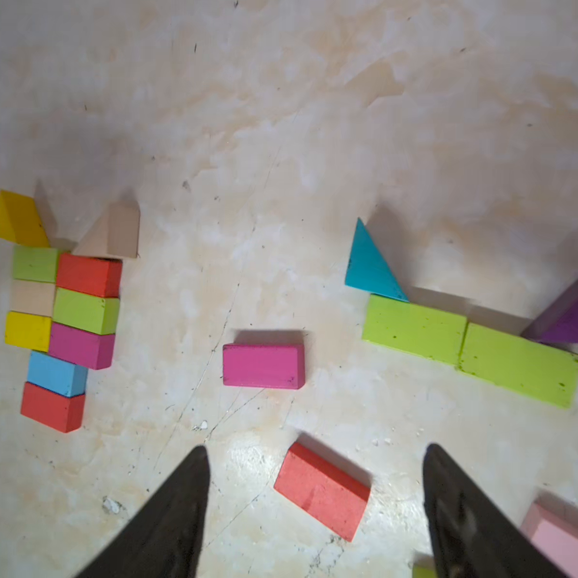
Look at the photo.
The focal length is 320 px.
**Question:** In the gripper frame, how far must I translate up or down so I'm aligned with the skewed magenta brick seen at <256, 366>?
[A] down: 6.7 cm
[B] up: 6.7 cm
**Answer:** [A]

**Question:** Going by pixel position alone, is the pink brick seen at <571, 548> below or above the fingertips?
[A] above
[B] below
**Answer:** [B]

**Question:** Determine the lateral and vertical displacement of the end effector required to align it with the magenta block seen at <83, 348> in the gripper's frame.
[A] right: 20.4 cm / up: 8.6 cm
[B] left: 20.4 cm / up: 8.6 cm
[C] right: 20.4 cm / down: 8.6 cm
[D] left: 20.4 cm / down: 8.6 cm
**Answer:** [D]

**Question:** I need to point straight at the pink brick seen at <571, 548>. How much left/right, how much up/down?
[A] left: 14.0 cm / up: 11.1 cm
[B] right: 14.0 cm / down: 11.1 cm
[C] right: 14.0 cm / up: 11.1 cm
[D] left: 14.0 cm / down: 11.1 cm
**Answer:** [B]

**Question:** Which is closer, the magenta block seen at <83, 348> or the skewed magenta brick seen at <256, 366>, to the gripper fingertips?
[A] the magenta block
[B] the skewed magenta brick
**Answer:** [B]

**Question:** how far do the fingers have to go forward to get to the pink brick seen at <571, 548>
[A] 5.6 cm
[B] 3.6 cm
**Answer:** [B]

